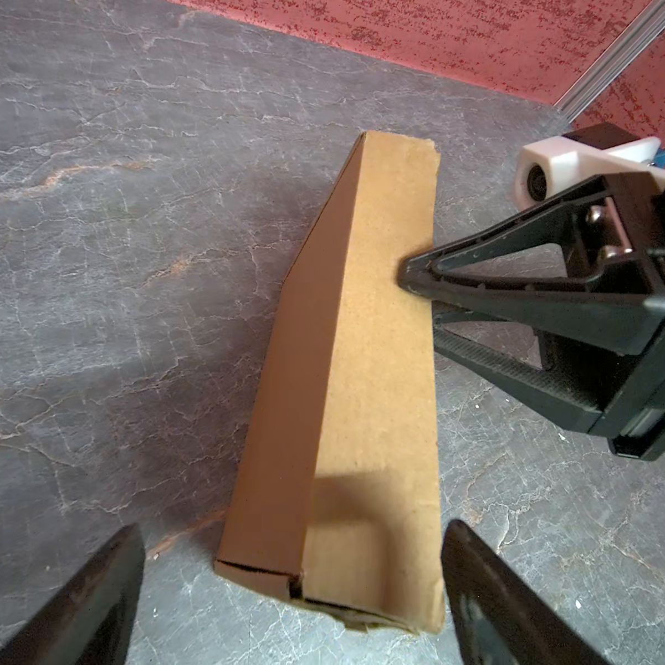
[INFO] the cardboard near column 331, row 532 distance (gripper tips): 21 mm
